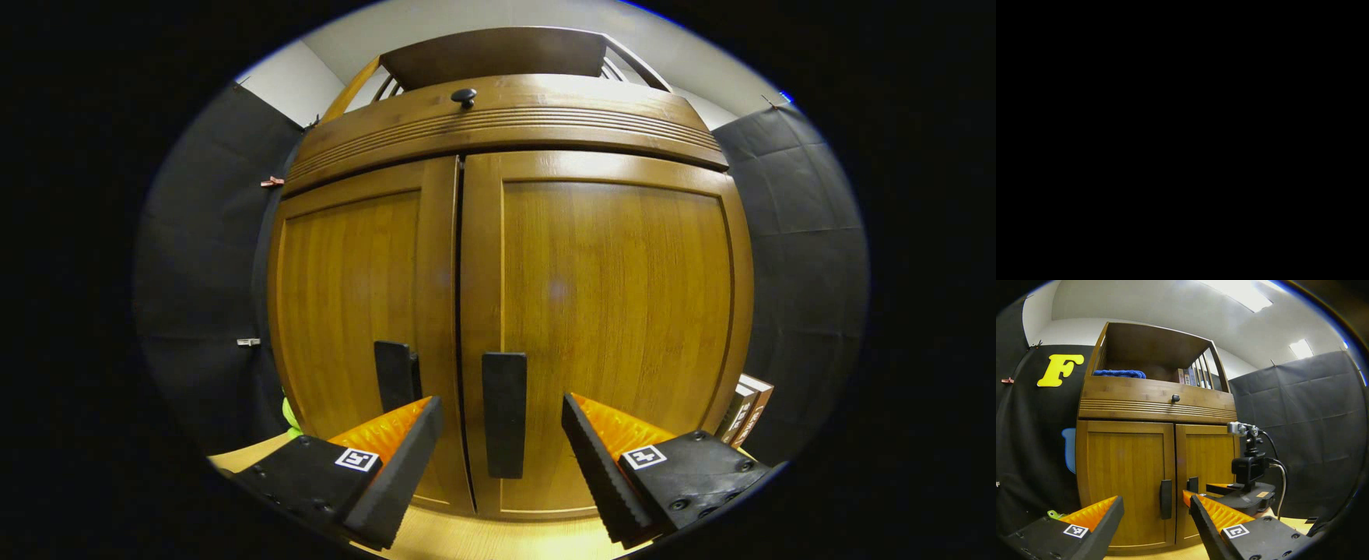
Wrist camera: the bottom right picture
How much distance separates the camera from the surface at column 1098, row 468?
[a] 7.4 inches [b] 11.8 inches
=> [b] 11.8 inches
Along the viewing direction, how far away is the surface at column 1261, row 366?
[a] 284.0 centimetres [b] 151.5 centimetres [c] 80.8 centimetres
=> [a] 284.0 centimetres
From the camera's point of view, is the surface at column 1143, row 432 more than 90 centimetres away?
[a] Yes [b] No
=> [b] No
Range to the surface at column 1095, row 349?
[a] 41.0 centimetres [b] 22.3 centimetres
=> [a] 41.0 centimetres
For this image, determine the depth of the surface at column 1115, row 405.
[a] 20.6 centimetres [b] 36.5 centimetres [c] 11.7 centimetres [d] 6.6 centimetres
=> [b] 36.5 centimetres
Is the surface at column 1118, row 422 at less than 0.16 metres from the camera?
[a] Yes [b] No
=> [b] No
